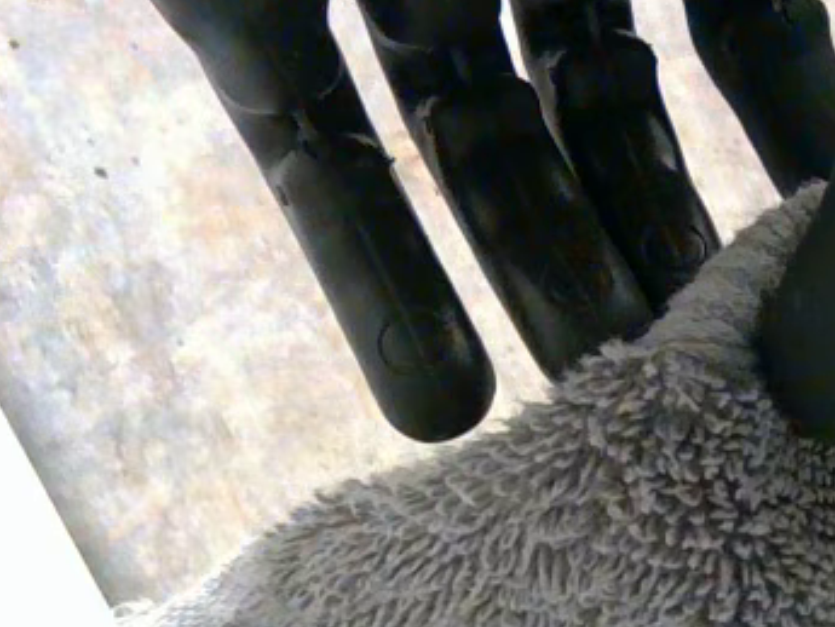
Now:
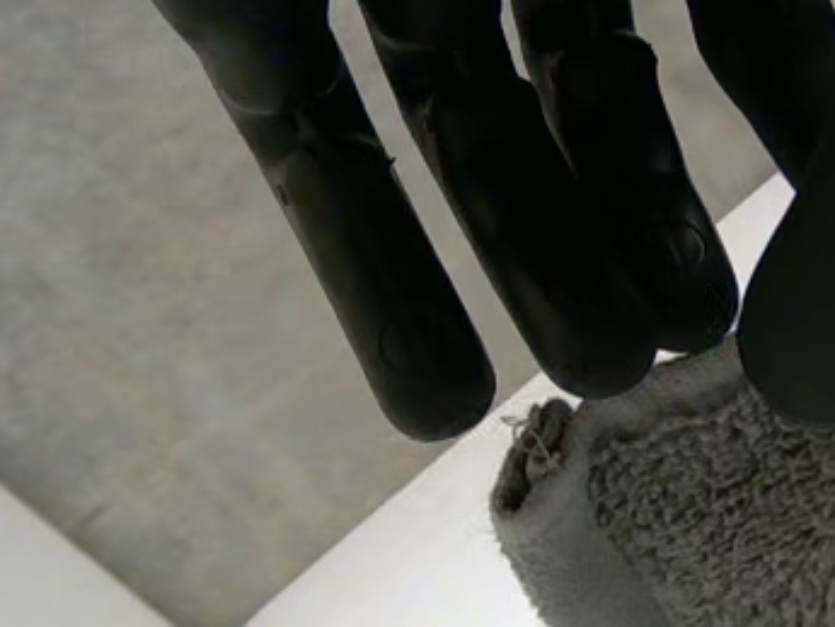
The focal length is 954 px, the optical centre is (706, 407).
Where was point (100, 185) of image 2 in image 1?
[309, 352]
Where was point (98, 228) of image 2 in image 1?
[293, 391]
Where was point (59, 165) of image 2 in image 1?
[279, 326]
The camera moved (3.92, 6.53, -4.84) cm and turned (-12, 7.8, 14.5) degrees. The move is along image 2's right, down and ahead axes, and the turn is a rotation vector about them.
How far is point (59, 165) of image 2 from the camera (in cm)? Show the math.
Same point in image 1: (279, 326)
Lens distortion: too large to triangulate
Depth by eye ≈ 64.4 cm
